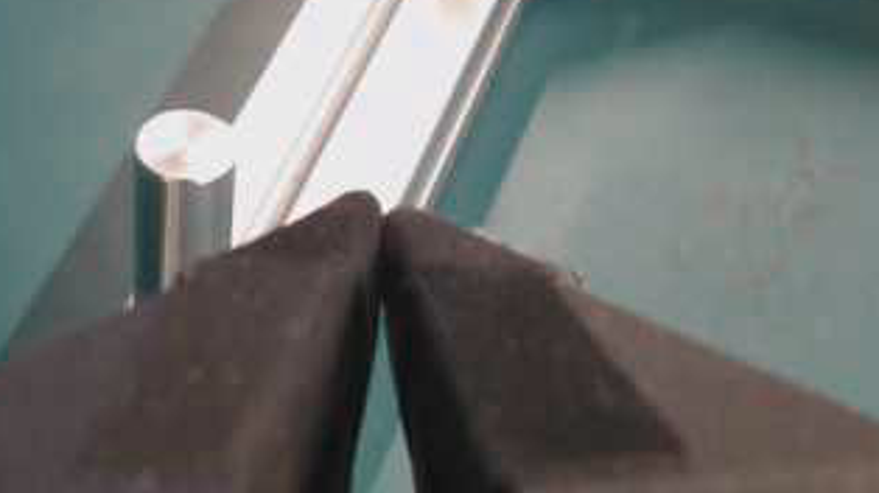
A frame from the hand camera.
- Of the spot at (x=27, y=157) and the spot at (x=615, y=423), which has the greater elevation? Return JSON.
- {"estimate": "spot at (x=615, y=423)"}
